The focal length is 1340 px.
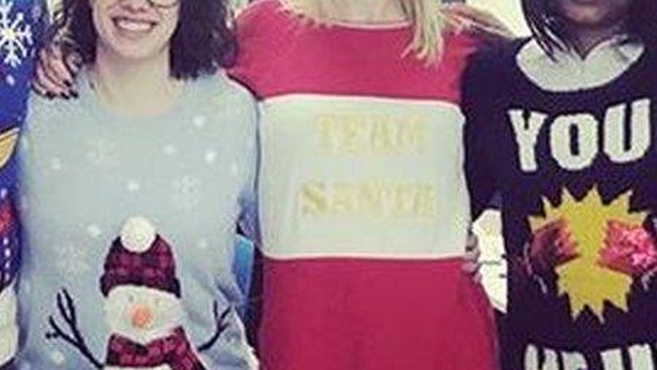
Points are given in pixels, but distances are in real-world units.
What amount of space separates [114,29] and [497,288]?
1.83m

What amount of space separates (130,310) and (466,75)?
71 centimetres

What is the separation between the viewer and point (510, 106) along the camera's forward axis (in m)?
2.25

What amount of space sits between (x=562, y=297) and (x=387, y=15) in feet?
1.90

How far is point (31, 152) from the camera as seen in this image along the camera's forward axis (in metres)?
2.13

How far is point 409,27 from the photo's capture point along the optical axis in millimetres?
2353

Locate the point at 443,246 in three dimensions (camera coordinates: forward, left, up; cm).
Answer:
(230, -19, -10)

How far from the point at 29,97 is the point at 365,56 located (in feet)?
1.88

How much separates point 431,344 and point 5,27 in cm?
88

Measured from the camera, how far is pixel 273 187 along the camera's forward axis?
2256 millimetres

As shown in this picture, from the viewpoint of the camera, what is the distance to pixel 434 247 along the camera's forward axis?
2296mm

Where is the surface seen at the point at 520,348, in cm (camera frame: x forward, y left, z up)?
(229, -32, -28)

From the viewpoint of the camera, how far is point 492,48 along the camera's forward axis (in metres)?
2.35

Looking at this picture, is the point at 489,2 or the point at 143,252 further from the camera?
the point at 489,2

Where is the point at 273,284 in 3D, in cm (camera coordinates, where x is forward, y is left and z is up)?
(229, 9, -17)

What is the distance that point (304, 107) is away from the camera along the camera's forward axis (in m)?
2.26

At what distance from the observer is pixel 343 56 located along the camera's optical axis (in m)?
2.30

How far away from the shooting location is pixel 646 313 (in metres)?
2.15

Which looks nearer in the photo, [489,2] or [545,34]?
[545,34]

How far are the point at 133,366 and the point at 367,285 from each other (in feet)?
1.38
